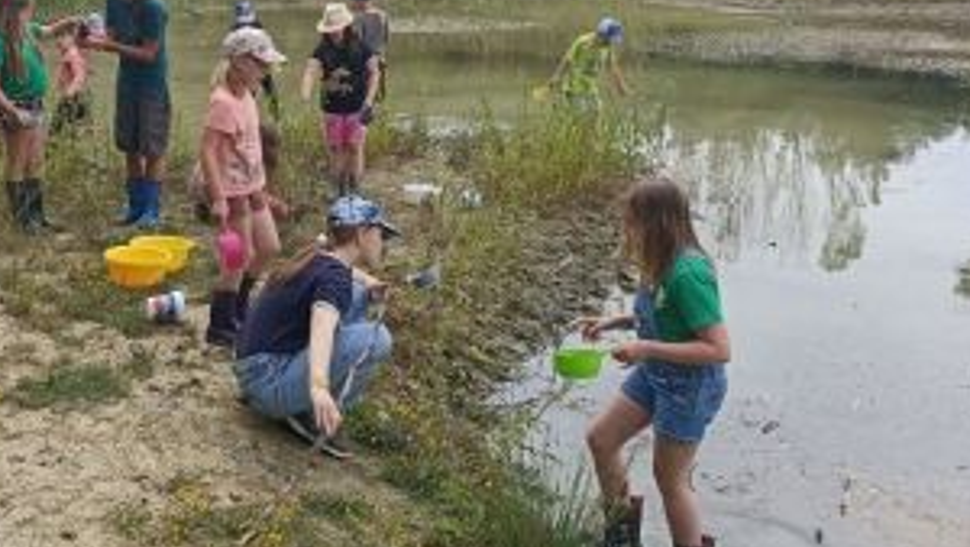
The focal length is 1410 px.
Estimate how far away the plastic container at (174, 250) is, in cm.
798.4
